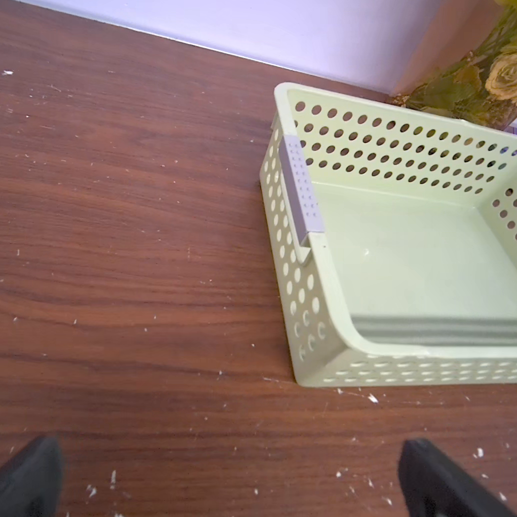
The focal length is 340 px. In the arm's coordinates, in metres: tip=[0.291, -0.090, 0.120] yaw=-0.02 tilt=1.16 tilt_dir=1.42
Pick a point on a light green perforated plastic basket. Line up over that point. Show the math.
Light green perforated plastic basket: pixel (437, 285)
Where the gripper would land: (177, 483)
Error right in the picture: about 0.222 m
Error up in the picture: about 0.145 m
Picture right, in the arm's axes = (cos(yaw), sin(yaw)) = (cos(-0.02), sin(-0.02)) = (1.000, -0.020)
Picture up, in the arm's axes = (-sin(yaw), cos(yaw)) = (0.020, 1.000)
Move = error right * picture right + error up * picture up = 0.222 * (1.000, -0.020) + 0.145 * (0.020, 1.000) = (0.225, 0.141) m
New position = tip + move = (0.291, -0.090) + (0.225, 0.141) = (0.516, 0.051) m
Distance to move = sqrt(0.225^2 + 0.141^2) = 0.266 m
Already lined up (within 0.02 m)? 0.266 >= 0.02, so no
